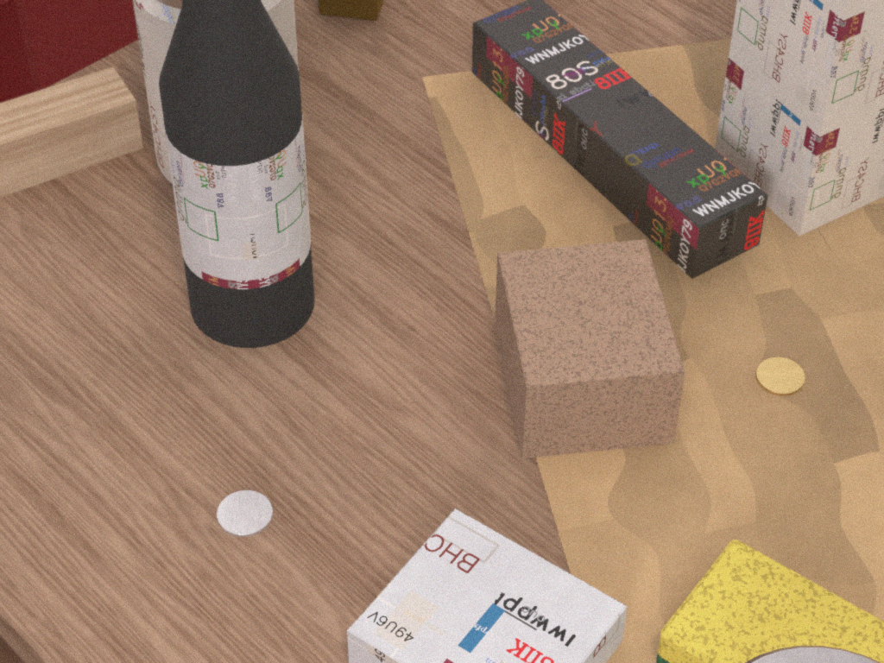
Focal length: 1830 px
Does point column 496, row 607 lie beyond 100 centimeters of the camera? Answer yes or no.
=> No
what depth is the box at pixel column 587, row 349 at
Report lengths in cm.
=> 79.5
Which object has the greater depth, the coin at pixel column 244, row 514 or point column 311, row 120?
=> point column 311, row 120
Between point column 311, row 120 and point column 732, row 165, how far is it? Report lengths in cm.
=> 22.8
